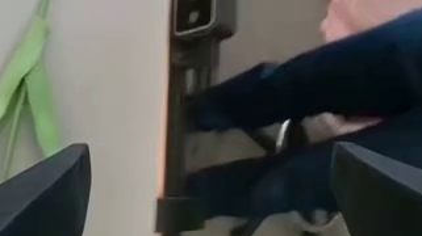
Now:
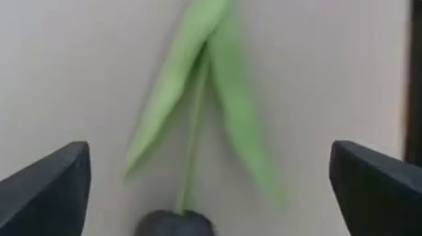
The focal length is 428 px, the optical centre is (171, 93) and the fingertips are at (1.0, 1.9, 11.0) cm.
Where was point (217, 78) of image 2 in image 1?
[31, 103]
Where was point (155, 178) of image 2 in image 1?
out of view
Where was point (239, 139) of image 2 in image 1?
[45, 145]
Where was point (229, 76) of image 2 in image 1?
[39, 103]
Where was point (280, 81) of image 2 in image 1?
[77, 108]
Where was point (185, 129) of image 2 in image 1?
[6, 138]
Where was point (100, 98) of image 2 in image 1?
out of view
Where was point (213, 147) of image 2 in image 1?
[26, 151]
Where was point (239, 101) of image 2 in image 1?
[46, 120]
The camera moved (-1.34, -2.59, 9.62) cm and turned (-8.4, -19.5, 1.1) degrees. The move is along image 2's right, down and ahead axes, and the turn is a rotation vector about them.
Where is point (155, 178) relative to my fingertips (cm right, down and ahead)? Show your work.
Match in image 1: out of view, so can't triangulate
Depth ≈ 17.5 cm
Right of the camera = (x − centre x) × depth ÷ focal length = (155 − 171) × 17.5 ÷ 428 = -0.7 cm
Down from the camera = (y − centre y) × depth ÷ focal length = (178 − 93) × 17.5 ÷ 428 = 3.5 cm
Offset = (right, down, depth) − fingertips = (-0.7, 3.5, 17.5) − (1.0, 1.9, 11.0) = (-1.7, 1.6, 6.5) cm
Between the fingers? no
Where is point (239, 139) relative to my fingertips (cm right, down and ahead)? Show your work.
Match in image 1: (45, 145)
Lens distortion: small
Without the rotation = (45, 145) rotated by (8.4, 19.5, -1.1) degrees = (195, 82)
Parallax in y = 82 − 139 = -57 px
Pixels from centre = 82 − 93 = -11 px
Depth = (focal length × move down − pixels from centre × move ahead) ÷ parallax = (428 × (-2.59) − (-11) × 9.62) ÷ (-57) = (-1108.52 − (-105.82)) ÷ (-57) = -1002.7 ÷ (-57) = 17.6 cm
Right of the camera = (x − centre x) × depth ÷ focal length = (239 − 171) × 17.6 ÷ 428 = 2.8 cm
Down from the camera = (y − centre y) × depth ÷ focal length = (139 − 93) × 17.6 ÷ 428 = 1.9 cm
Offset = (right, down, depth) − fingertips = (2.8, 1.9, 17.6) − (1.0, 1.9, 11.0) = (1.8, 0.0, 6.6) cm
Between the fingers? no
